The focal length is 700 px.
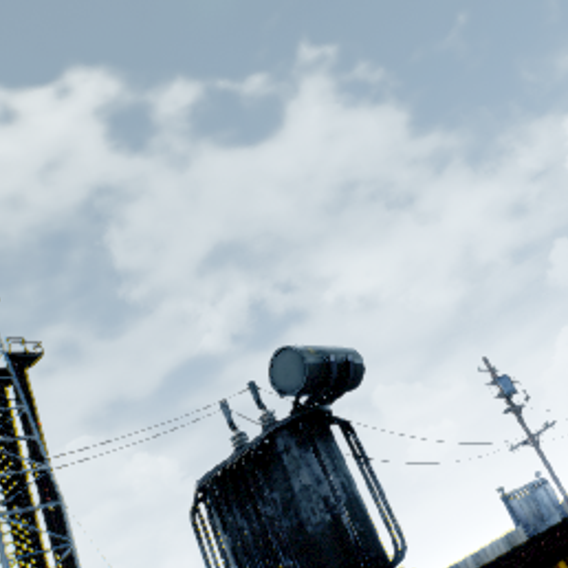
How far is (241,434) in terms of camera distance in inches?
520

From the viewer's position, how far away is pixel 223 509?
12756 millimetres

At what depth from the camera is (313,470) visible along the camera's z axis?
38.7 ft

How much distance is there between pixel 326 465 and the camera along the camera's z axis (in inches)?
467

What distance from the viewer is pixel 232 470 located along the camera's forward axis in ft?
41.1

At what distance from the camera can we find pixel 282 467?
12.1 metres

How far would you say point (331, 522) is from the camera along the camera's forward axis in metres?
11.5

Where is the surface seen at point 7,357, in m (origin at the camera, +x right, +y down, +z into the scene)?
(-16.07, 4.23, 45.98)

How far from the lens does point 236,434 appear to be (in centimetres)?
1304

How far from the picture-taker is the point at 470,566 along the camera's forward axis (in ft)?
173
